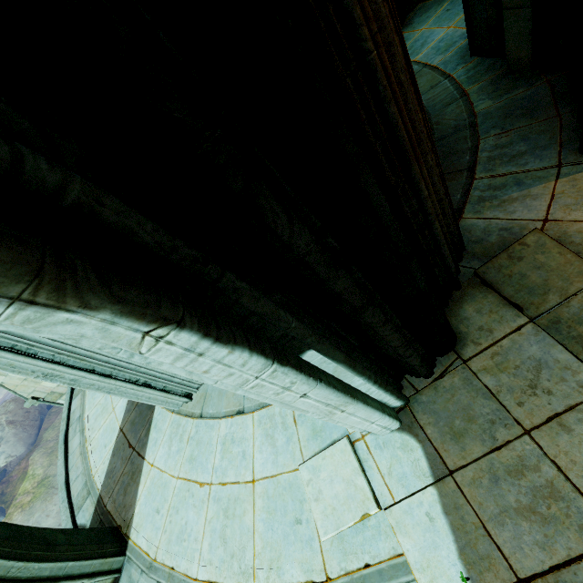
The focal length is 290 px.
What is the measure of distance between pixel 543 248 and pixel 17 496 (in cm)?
4241

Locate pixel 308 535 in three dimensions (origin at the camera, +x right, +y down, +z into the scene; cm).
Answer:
(19, 282, 337)

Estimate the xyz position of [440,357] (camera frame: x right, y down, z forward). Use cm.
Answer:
(176, 78, 344)

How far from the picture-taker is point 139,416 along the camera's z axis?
20.9 ft

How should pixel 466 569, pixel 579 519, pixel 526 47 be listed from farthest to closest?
pixel 526 47 > pixel 466 569 > pixel 579 519

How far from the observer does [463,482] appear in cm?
279

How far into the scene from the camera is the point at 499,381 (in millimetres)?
2982

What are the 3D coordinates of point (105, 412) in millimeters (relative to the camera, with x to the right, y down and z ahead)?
(-4668, 3025, 7305)

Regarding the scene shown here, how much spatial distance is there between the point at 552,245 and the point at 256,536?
4930mm

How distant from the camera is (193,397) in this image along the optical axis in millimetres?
5633

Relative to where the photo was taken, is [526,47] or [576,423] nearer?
[576,423]

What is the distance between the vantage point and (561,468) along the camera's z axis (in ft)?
8.13

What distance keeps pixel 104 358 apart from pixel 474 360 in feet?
16.4

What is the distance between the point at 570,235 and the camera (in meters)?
3.25

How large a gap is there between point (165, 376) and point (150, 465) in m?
1.81

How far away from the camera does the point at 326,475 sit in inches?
137

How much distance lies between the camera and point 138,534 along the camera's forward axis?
15.9ft

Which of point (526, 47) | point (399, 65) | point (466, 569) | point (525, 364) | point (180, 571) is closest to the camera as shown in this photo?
point (399, 65)

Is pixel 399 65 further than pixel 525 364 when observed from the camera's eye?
No

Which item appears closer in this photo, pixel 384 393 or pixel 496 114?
pixel 384 393

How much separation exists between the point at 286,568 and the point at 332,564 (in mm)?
615

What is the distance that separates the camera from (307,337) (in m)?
1.89

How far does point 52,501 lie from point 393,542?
3714 centimetres
